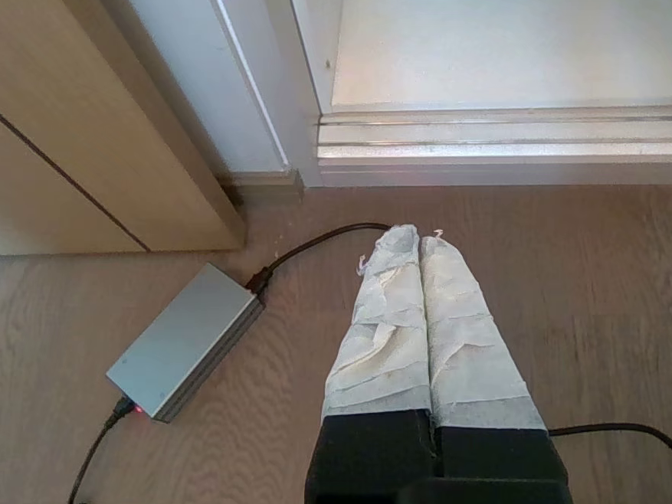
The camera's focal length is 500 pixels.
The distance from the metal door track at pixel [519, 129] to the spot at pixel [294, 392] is 0.528 metres.
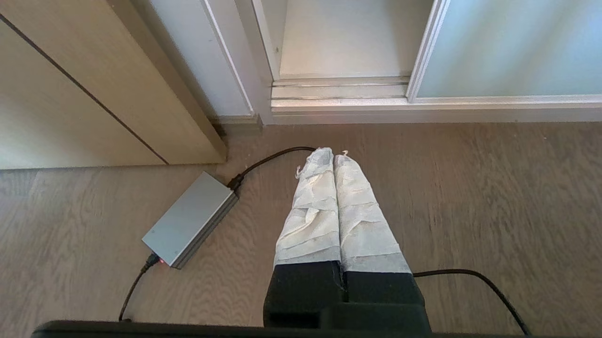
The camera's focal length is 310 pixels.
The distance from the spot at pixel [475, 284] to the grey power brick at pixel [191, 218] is 0.632 metres.
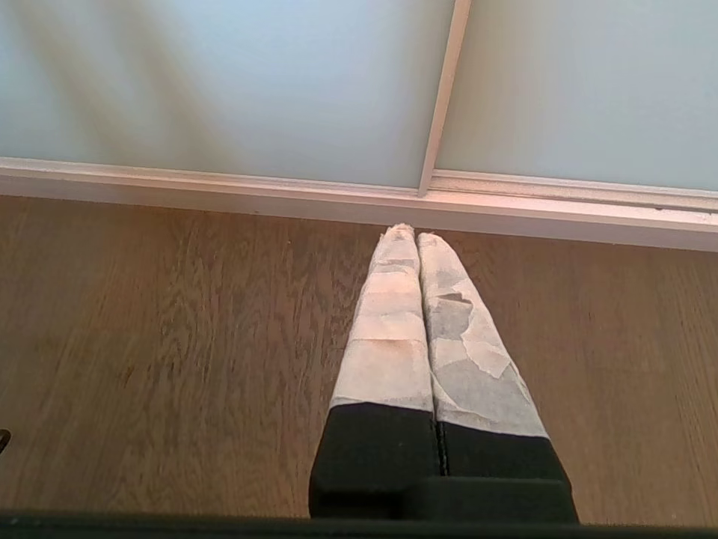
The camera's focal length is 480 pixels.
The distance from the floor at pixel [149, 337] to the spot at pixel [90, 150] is 0.302 metres.
